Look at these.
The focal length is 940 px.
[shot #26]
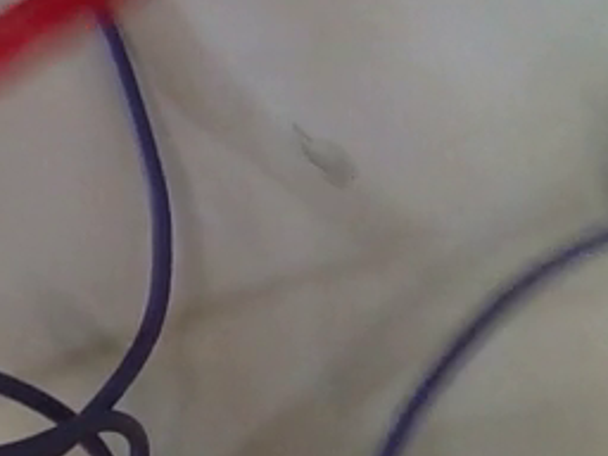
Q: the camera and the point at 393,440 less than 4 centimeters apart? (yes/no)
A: No.
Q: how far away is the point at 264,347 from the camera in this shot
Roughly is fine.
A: 9 centimeters.
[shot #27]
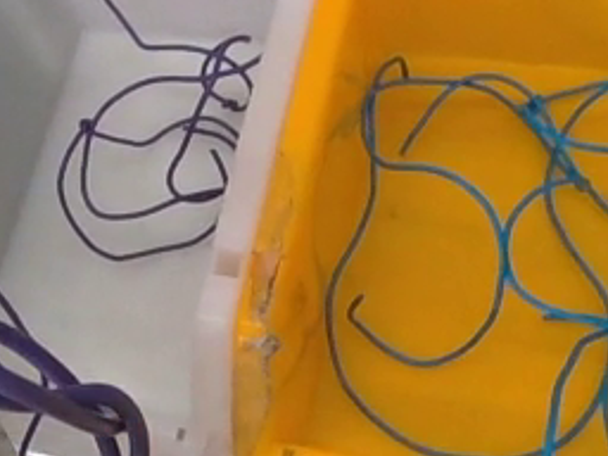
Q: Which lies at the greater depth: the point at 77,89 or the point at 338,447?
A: The point at 77,89.
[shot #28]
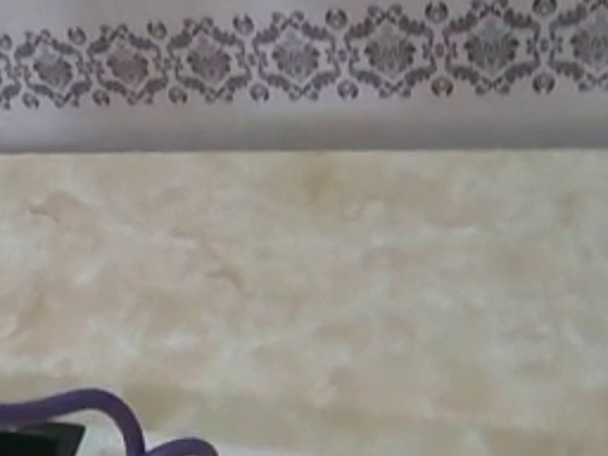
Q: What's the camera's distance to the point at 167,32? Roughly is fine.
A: 62 centimeters.
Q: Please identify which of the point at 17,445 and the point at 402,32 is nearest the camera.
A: The point at 17,445.
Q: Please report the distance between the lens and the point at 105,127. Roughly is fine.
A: 69 centimeters.
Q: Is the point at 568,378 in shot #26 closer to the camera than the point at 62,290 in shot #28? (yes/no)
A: Yes.
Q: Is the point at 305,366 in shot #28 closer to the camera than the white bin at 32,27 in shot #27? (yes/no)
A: No.
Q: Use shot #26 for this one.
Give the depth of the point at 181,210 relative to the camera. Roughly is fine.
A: 9 centimeters.
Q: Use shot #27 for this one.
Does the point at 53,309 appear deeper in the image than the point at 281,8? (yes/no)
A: Yes.
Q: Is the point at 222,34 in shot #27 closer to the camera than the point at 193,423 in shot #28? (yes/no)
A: Yes.
